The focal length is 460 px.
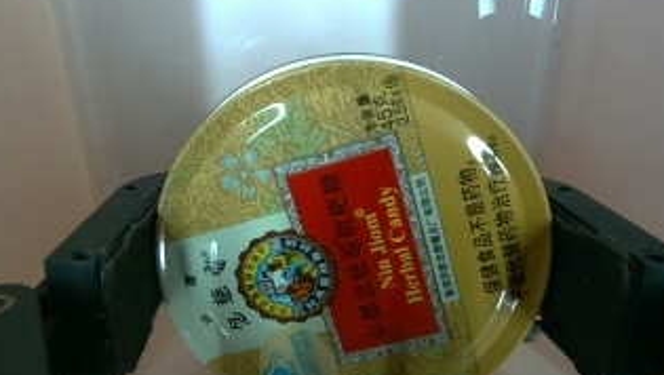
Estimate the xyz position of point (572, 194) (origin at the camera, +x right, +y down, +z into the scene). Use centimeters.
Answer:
(4.1, 0.1, 8.2)

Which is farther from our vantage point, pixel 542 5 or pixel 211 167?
pixel 542 5

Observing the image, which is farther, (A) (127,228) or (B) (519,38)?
(B) (519,38)

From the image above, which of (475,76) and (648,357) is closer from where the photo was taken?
(648,357)

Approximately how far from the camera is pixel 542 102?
0.479 ft

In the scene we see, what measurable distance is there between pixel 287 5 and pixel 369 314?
3.56 inches

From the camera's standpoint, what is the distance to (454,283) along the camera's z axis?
0.07m

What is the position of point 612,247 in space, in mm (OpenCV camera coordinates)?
(38, 8, 66)

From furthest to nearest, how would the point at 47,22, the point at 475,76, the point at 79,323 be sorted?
the point at 475,76 → the point at 47,22 → the point at 79,323

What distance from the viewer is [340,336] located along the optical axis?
76 mm

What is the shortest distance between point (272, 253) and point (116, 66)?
8.7 cm

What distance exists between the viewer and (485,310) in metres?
0.08

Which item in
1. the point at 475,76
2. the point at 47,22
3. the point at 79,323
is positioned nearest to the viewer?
the point at 79,323

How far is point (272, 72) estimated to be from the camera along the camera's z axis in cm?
6.8

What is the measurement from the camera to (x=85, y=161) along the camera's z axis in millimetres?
135

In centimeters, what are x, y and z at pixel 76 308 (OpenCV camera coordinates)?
(-3.4, 1.6, 5.9)

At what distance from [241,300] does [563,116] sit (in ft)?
0.40

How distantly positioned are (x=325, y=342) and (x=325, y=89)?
4.1cm

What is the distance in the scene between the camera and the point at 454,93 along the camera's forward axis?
0.07 m

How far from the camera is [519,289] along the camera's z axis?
7.6 cm

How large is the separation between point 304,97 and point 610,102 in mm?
122

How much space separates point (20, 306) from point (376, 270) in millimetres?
50

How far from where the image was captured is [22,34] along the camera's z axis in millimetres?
120
